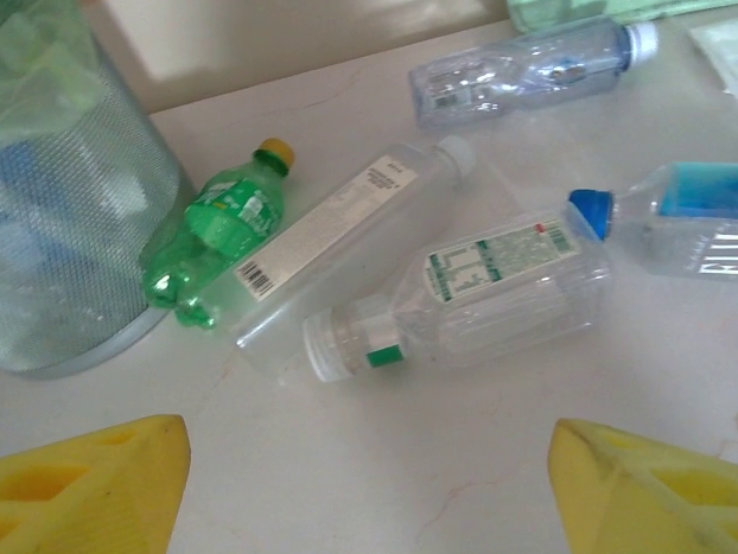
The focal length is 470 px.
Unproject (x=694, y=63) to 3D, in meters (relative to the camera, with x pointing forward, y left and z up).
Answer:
(0.368, -0.257, 0.169)

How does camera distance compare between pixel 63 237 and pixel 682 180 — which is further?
pixel 63 237

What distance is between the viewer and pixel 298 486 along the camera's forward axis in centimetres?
25.5

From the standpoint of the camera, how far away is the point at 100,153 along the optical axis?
0.275 metres

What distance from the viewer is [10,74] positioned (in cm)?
20.6

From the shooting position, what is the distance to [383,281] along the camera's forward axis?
0.312 metres

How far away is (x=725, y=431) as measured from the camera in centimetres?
22.1

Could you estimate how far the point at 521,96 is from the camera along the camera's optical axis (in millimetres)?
366

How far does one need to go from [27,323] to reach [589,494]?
33.3 cm

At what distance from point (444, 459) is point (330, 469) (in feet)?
0.205

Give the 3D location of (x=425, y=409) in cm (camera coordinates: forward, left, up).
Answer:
(26.2, -3.2, -7.5)

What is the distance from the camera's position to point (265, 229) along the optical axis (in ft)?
1.098

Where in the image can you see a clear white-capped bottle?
(484, 287)

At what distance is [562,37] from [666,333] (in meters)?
0.237

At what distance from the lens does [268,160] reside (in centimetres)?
36.4

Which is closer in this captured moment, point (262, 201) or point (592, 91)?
point (262, 201)

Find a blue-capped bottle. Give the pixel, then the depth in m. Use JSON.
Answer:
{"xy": [687, 222], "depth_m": 0.236}

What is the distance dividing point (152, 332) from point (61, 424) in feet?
0.275

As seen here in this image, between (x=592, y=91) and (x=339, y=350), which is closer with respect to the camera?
(x=339, y=350)
